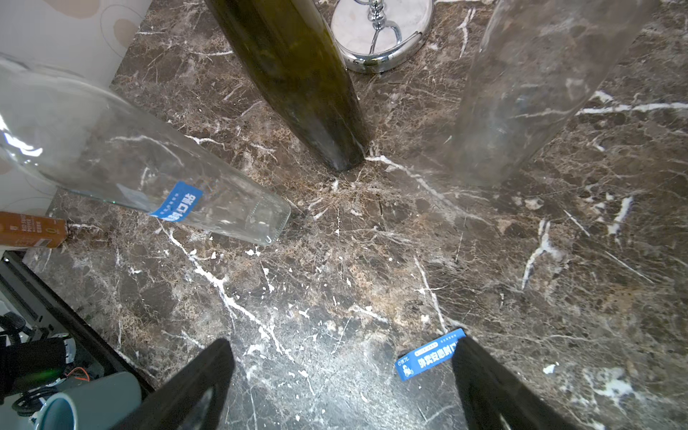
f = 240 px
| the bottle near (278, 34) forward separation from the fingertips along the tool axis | 4.6 inches |
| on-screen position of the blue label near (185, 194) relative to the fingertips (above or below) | above |
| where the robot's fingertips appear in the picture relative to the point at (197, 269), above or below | below |
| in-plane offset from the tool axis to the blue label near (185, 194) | 4.6 inches left, then 0.8 inches up |
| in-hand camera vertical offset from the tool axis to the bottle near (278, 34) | 4.5 inches up |
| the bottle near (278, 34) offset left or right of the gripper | 1.6 inches left |
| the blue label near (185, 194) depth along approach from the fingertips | 3.9 inches |
